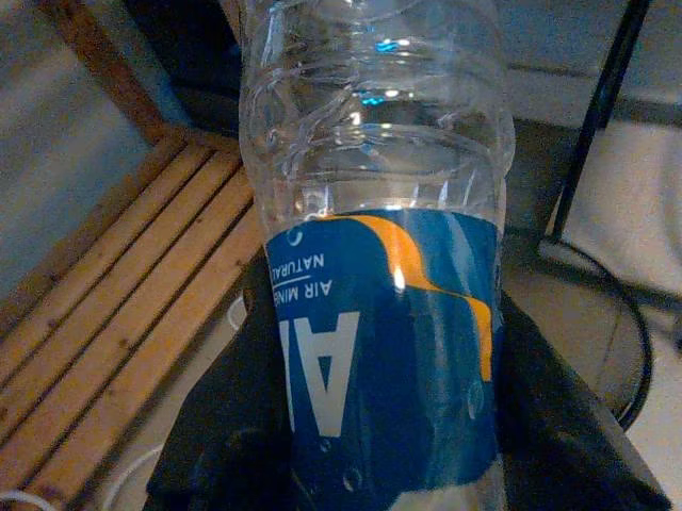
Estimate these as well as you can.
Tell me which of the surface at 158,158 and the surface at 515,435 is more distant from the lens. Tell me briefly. The surface at 158,158, by depth.
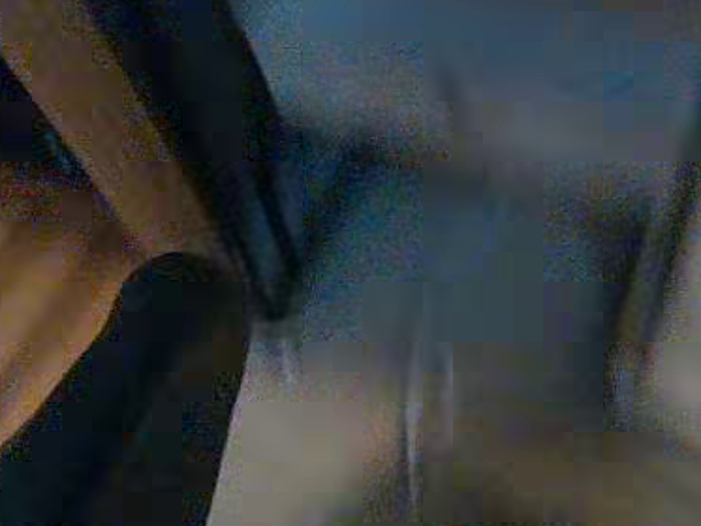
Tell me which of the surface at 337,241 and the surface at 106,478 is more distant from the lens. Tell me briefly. The surface at 337,241, by depth.
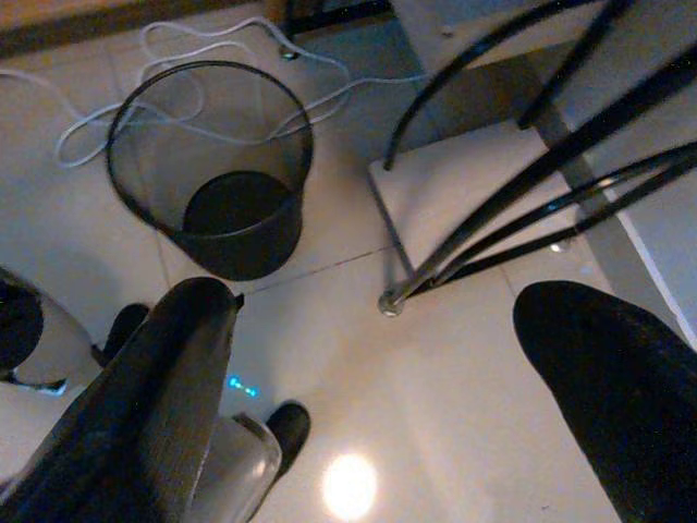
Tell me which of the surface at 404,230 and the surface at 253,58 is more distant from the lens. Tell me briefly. The surface at 253,58, by depth.
